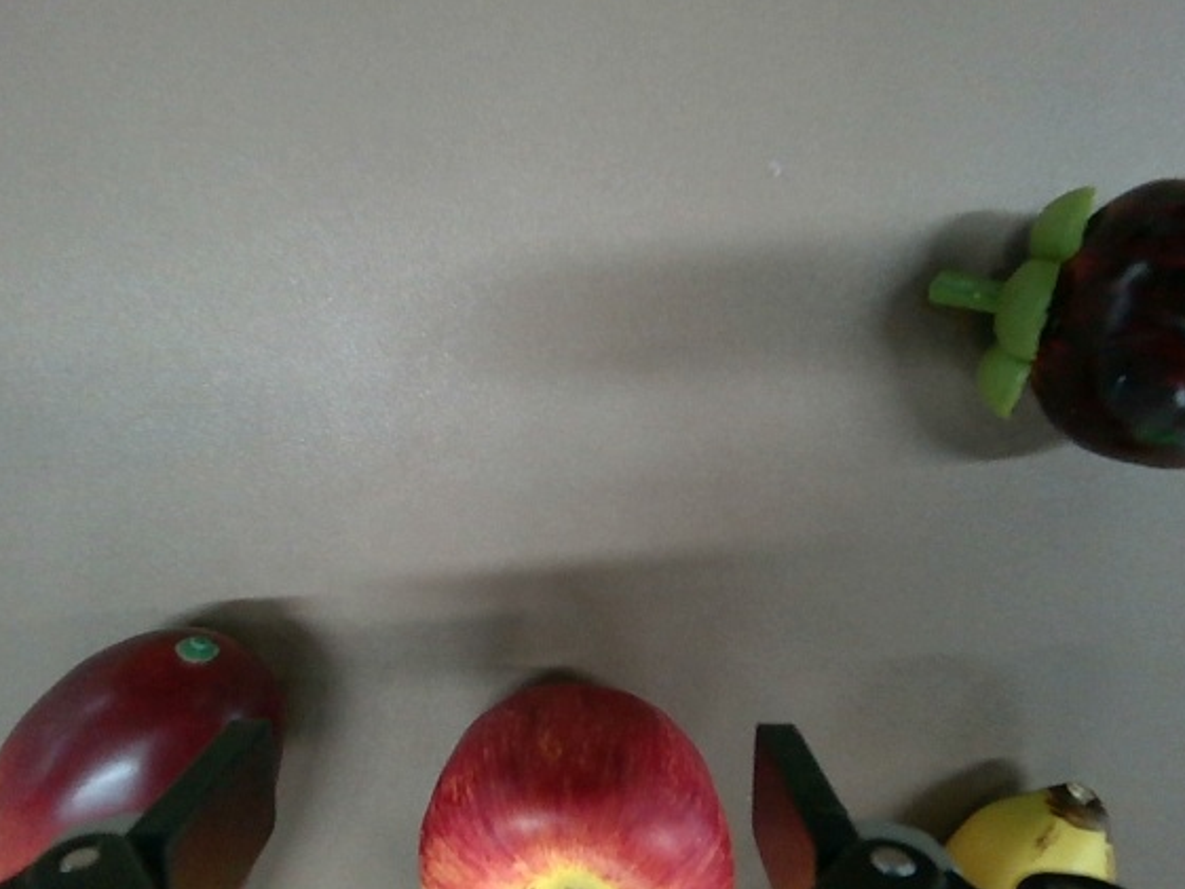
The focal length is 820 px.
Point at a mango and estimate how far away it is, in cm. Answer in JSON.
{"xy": [102, 757], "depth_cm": 18.4}
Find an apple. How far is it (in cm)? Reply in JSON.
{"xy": [575, 818], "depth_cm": 16.9}
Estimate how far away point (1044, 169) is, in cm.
20.6
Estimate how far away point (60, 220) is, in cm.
21.8
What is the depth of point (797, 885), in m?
0.121
